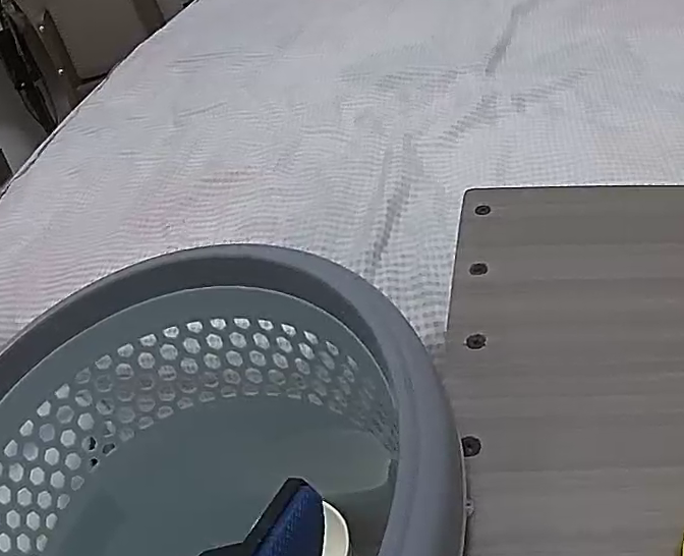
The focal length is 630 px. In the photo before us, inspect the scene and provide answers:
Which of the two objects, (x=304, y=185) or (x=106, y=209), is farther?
(x=106, y=209)

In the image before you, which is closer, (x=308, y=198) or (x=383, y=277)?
(x=383, y=277)

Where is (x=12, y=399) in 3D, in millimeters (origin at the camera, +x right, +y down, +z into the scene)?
(-179, 56, 294)

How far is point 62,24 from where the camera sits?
1.267 m

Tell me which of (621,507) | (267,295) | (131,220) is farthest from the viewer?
(131,220)

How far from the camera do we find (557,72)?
1.962 feet

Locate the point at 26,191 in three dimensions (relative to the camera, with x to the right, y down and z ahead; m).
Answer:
(-0.408, -0.113, 0.720)

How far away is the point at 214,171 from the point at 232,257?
336mm

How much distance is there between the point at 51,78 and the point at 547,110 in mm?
1297

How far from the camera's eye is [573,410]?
20.7 cm

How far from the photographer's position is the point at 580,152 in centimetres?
48.6

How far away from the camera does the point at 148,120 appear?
2.455ft

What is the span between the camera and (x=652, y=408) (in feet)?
0.648

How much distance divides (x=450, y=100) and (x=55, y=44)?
1136 millimetres

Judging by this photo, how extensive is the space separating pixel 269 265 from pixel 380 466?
0.111m

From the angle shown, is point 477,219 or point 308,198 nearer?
point 477,219

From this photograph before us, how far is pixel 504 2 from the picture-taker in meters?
0.782

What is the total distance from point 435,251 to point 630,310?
0.213 meters

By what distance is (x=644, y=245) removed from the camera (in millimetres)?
256

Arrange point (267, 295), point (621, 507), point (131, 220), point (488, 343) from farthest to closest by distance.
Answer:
point (131, 220) > point (267, 295) > point (488, 343) > point (621, 507)

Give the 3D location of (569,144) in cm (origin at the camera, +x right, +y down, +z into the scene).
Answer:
(18.7, -11.7, 49.7)

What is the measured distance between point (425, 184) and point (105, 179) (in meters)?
0.376

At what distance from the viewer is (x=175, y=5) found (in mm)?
1238
